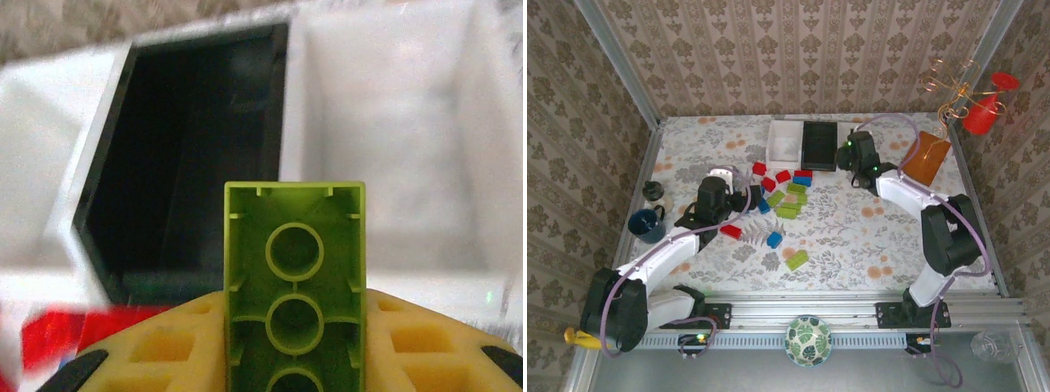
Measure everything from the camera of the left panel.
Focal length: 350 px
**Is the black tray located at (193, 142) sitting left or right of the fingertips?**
left

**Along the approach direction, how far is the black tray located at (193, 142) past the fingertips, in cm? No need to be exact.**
21 cm

